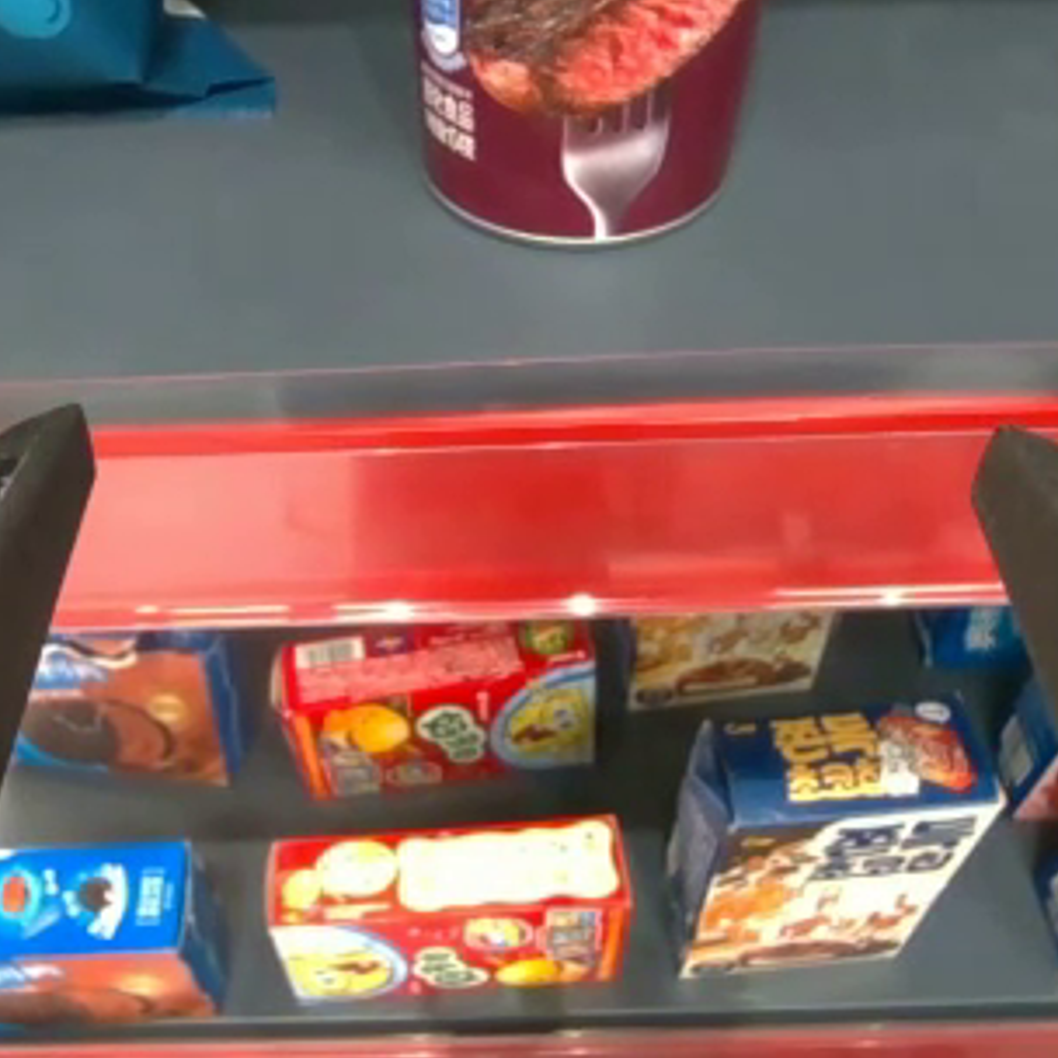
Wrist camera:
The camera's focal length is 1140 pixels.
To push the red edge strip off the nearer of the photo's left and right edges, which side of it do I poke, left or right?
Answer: Left.
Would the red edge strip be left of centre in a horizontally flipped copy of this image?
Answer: Yes.
